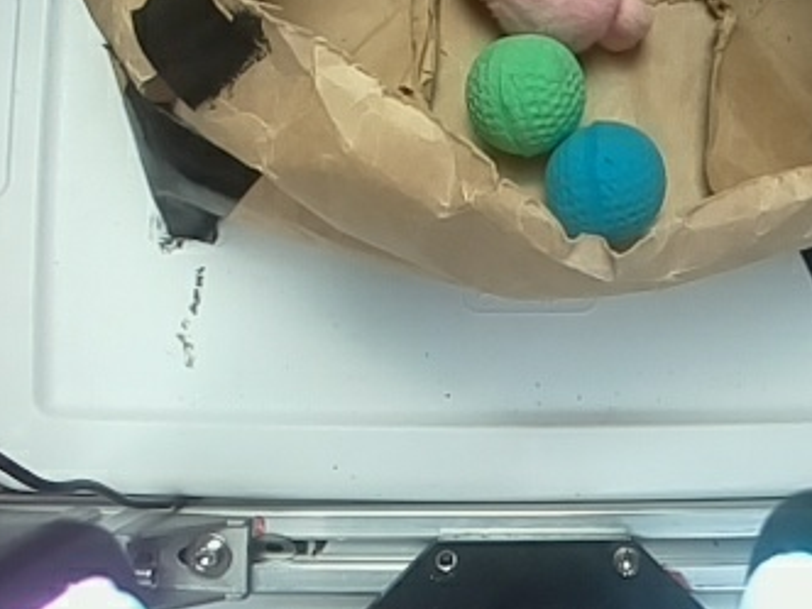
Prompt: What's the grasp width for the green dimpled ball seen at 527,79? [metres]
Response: Approximately 0.039 m

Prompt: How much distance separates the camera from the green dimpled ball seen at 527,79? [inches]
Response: Approximately 10.5 in

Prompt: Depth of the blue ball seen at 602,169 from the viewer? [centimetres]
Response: Approximately 26.5 cm

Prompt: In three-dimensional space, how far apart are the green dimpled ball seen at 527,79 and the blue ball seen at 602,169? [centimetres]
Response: Approximately 3.9 cm

